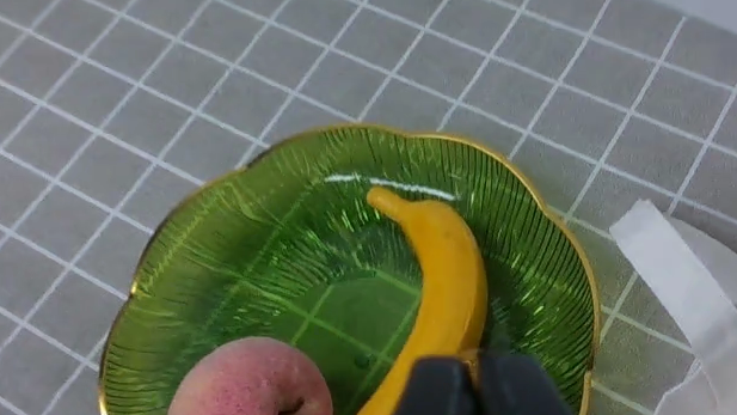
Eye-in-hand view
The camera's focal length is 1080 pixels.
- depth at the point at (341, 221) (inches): 24.5
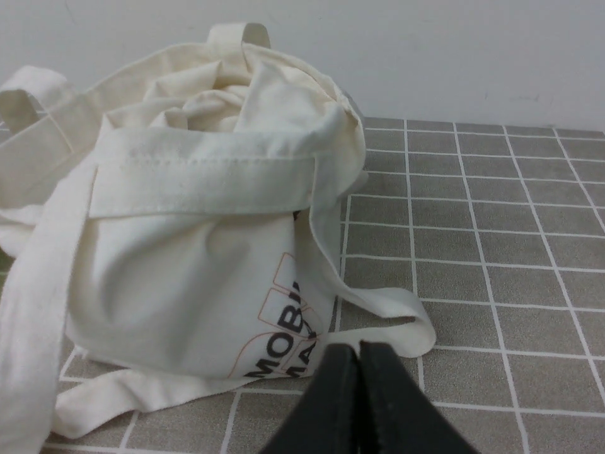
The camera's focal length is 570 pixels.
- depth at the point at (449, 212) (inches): 17.4
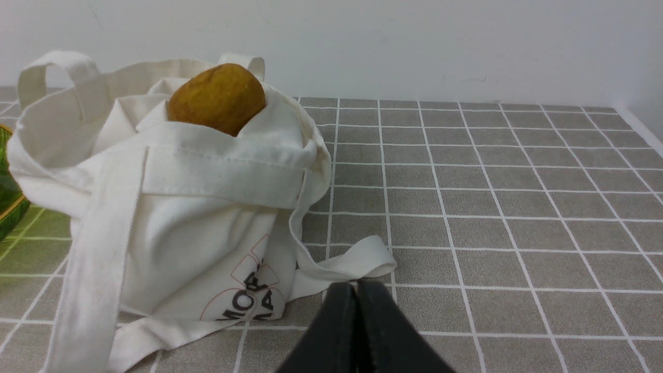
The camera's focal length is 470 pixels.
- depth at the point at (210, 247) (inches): 9.5
